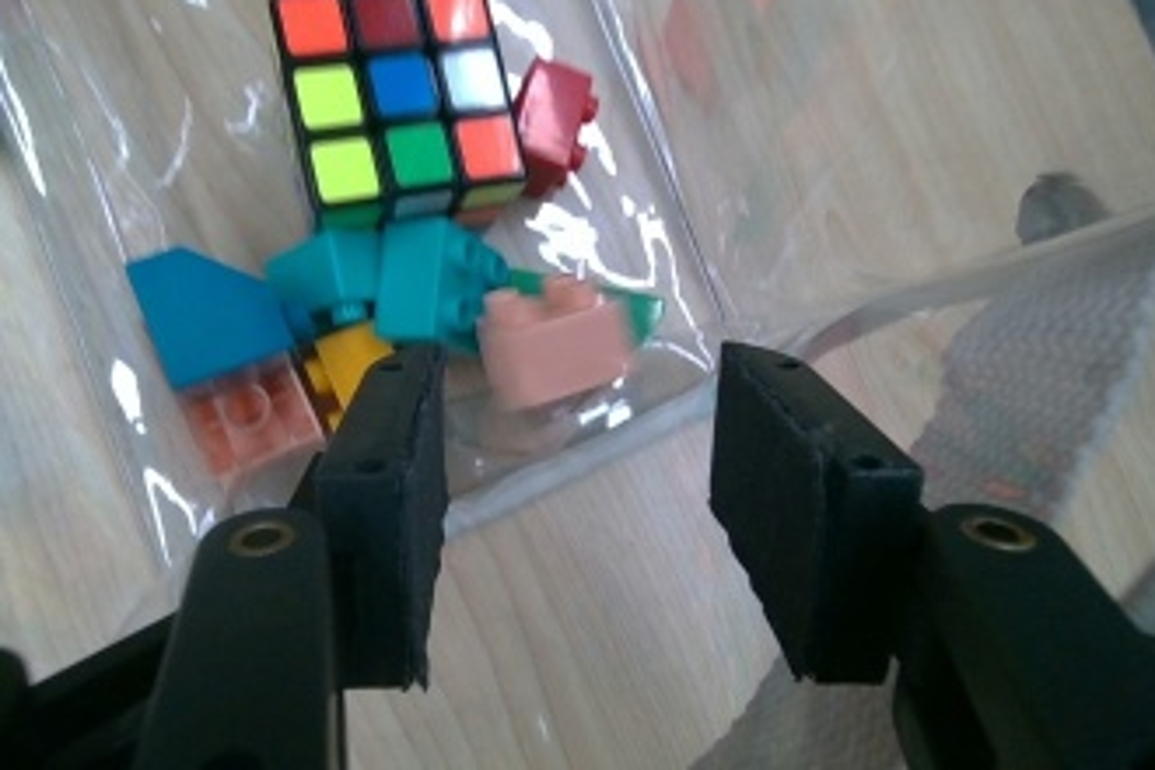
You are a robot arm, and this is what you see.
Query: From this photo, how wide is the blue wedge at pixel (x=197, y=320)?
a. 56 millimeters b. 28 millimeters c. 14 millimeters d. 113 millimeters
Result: b
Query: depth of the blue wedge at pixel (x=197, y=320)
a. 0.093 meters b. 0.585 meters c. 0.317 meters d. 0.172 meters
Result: d
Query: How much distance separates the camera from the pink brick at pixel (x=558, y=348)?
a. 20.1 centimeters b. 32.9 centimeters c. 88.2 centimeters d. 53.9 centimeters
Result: a
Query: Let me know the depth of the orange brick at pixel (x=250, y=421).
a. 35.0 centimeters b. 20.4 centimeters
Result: b
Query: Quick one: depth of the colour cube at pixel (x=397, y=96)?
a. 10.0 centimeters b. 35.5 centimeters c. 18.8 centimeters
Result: c
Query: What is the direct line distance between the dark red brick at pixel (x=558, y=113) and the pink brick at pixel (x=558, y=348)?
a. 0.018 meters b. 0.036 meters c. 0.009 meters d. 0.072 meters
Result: d
